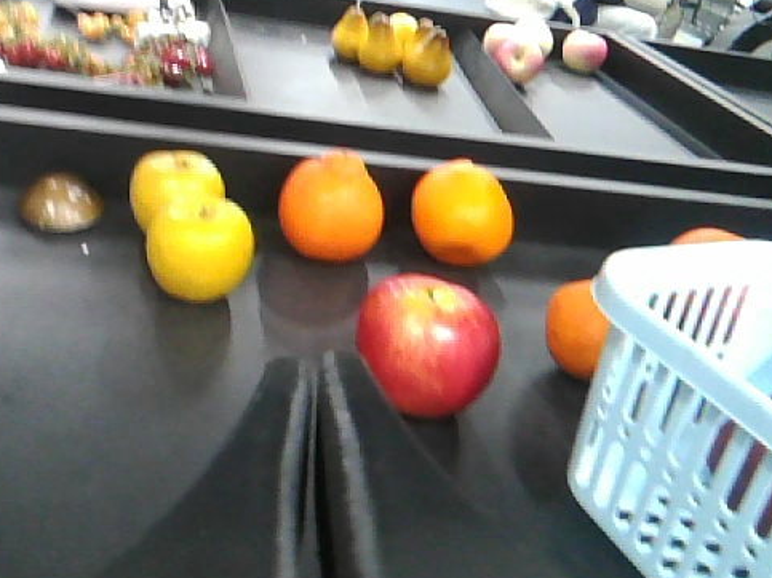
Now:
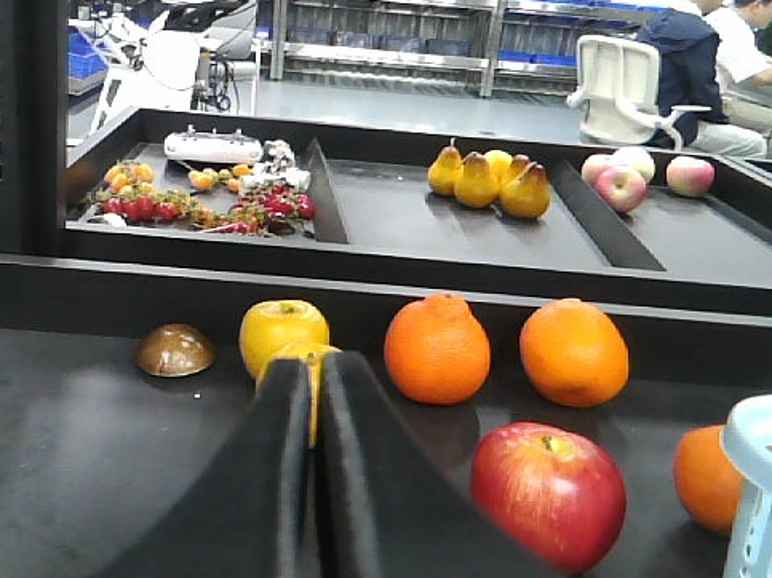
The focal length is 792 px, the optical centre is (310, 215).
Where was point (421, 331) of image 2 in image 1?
[316, 189]
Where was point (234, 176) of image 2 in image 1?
[128, 26]
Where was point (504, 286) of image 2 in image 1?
[400, 148]
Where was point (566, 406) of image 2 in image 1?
[451, 264]
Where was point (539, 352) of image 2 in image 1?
[429, 212]
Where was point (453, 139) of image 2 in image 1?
[359, 2]
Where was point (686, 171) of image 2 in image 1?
[581, 47]
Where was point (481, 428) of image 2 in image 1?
[370, 282]
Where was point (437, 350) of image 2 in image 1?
[331, 209]
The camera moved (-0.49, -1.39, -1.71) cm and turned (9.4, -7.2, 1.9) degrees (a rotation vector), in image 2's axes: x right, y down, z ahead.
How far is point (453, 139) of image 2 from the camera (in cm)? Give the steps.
Same point in image 1: (359, 2)
Lens distortion: small
Corrected for the turn = (359, 2) rotated by (-9.4, 7.2, -1.9) degrees = (452, 131)
Parallax in y = 131 − 139 = -8 px, too small to triangulate
Depth ≈ 165.7 cm
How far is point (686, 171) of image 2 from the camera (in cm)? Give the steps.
Same point in image 1: (581, 47)
Lens distortion: small
Corrected for the turn = (581, 47) rotated by (-9.4, 7.2, -1.9) degrees = (686, 164)
Parallax in y = 164 − 171 = -7 px, too small to triangulate
Depth ≈ 165.8 cm
